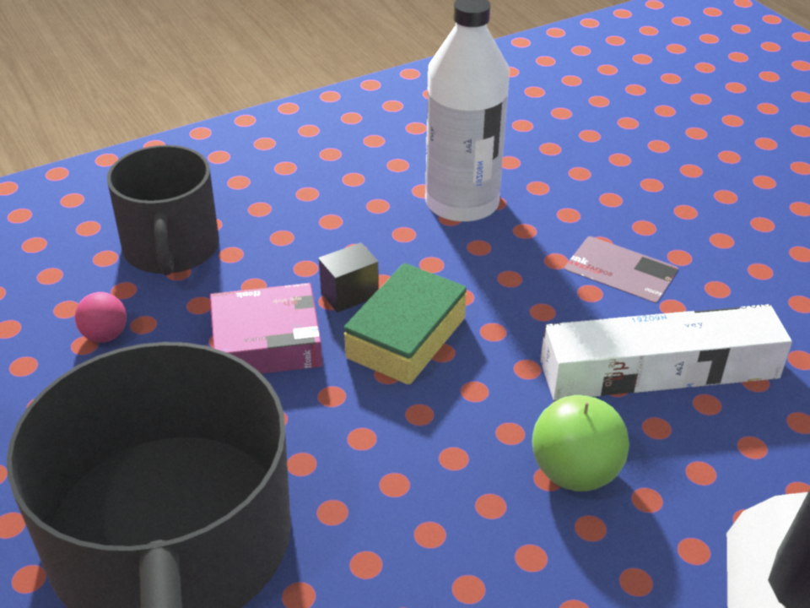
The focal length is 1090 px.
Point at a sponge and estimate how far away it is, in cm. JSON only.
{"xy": [405, 323], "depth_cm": 84.3}
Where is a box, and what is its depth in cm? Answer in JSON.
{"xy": [664, 351], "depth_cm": 81.2}
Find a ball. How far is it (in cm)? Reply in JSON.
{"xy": [100, 317], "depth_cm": 84.8}
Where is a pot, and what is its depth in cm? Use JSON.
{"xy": [154, 479], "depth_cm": 76.5}
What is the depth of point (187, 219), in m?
0.91
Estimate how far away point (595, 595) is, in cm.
70.2
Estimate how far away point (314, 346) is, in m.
0.84
